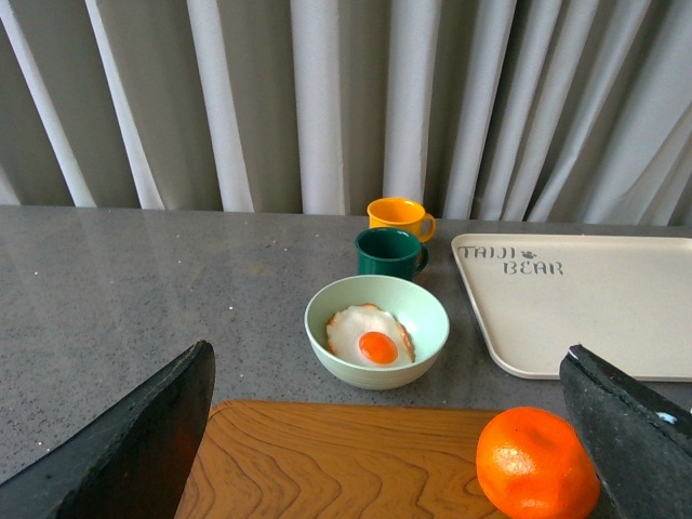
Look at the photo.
> After turning this image 90 degrees to the right, is the orange seen at (x=534, y=467) in the bottom or top half?
Bottom
> The arm must reach the fried egg seen at (x=366, y=335), starting from the orange seen at (x=534, y=467); which direction across the image is that, right or left?
Left
> Moving straight at a fixed speed, which of the fried egg seen at (x=366, y=335) or the orange seen at (x=534, y=467) would take the camera more seconds to touch?
The fried egg
